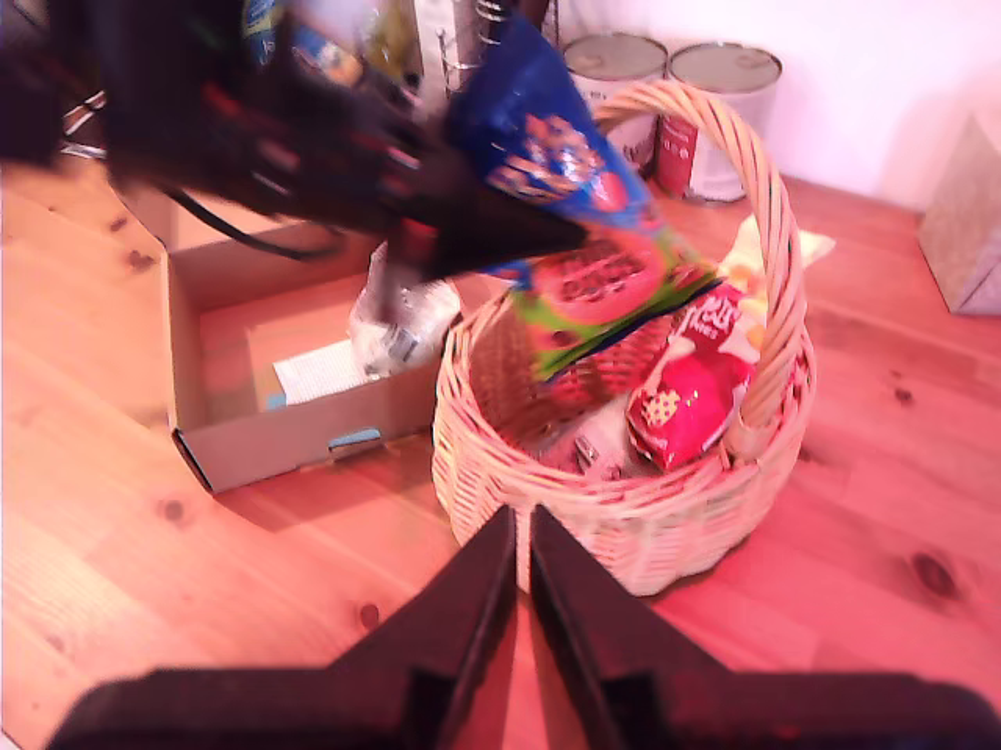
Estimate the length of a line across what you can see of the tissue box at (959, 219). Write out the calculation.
Physical size ≈ 14.1 cm
Edges: (959, 141), (959, 313)
Size in pixels = 313 - 141 = 172 px
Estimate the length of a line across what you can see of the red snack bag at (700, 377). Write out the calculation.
Physical size ≈ 8.1 cm
Edges: (647, 456), (745, 311)
Size in pixels = √((745 - 647)² + (456 - 311)²) = 175 px
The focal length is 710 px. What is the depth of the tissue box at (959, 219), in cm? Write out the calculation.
Distance from the camera = focal length × physical size / size in pixels = 710 × 14.1 / 172 = 58.2 cm
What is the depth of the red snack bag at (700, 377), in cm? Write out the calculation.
Distance from the camera = focal length × physical size / size in pixels = 710 × 8.1 / 175 = 32.9 cm
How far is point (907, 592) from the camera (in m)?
0.401
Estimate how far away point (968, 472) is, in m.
0.459
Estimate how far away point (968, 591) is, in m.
0.401
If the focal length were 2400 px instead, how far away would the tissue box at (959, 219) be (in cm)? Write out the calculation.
Distance from the camera = focal length × physical size / size in pixels = 2400 × 14.1 / 172 = 196.7 cm
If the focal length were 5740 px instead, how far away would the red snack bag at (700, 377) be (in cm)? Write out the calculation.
Distance from the camera = focal length × physical size / size in pixels = 5740 × 8.1 / 175 = 265.7 cm
